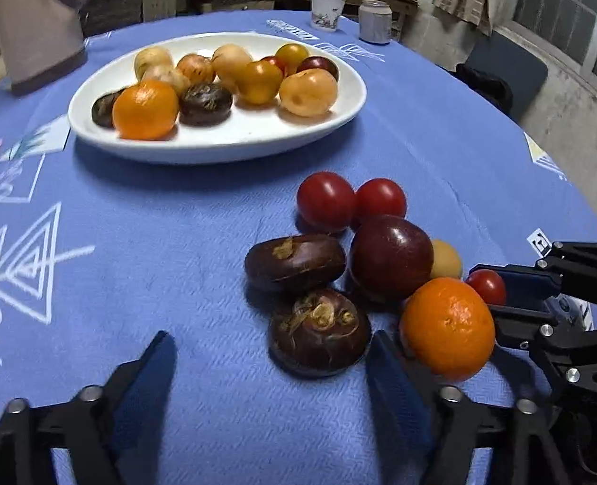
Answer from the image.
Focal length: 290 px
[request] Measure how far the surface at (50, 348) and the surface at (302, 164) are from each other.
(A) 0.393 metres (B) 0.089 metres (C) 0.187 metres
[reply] C
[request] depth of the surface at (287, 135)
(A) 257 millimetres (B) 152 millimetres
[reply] B
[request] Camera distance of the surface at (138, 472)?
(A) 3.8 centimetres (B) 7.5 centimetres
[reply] B
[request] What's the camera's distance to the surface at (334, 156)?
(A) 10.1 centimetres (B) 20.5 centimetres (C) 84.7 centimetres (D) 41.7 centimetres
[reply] B
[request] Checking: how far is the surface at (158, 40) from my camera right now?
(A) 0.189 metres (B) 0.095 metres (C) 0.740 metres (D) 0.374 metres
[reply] D
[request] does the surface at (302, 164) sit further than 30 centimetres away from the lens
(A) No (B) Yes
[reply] A
